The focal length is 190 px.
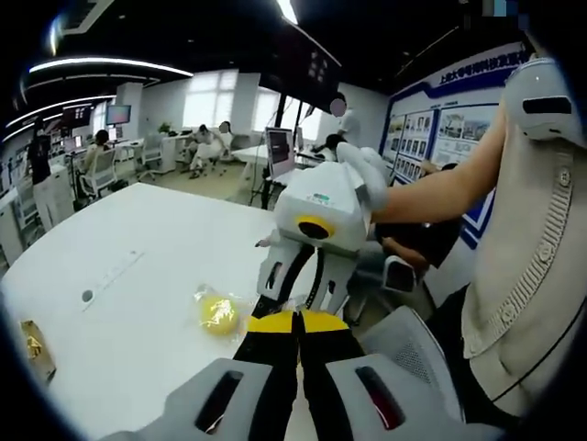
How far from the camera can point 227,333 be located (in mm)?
313

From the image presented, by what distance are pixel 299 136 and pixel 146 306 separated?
1821 mm

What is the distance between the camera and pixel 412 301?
1.508m

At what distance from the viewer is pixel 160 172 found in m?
3.133

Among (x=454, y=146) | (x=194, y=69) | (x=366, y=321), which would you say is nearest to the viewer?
(x=366, y=321)

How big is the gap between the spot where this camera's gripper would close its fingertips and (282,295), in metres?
0.051

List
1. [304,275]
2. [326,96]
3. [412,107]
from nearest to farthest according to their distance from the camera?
[304,275] → [326,96] → [412,107]

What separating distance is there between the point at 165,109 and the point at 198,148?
282.2cm

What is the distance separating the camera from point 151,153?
9.173 ft

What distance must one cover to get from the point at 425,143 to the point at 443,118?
0.512m

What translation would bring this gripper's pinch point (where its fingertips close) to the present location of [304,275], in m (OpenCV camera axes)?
(0.023, 0.098, 0.391)

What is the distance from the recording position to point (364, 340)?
0.976 feet

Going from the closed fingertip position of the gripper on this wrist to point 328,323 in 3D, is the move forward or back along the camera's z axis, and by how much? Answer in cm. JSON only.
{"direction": "back", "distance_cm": 4.2}

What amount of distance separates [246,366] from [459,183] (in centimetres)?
34.9

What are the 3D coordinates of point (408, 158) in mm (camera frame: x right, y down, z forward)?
(1716, -955, 2544)

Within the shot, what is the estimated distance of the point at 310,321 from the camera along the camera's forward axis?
8.7 cm

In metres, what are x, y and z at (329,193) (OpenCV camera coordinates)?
(0.021, -0.017, 0.124)

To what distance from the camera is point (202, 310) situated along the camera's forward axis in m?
0.304

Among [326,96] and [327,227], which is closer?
[327,227]

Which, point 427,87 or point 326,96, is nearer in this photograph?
point 326,96

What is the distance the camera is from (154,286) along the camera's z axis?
1.163ft

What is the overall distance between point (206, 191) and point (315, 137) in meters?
2.822

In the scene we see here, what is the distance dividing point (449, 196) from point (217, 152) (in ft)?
12.824

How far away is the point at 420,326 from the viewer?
0.229 m

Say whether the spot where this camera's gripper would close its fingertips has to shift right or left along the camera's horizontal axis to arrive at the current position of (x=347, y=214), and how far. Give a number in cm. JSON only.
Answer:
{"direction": "right", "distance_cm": 3.4}

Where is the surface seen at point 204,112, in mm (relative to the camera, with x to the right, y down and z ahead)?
(-2476, -2853, 4146)

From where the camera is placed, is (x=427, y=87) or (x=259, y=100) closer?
(x=427, y=87)
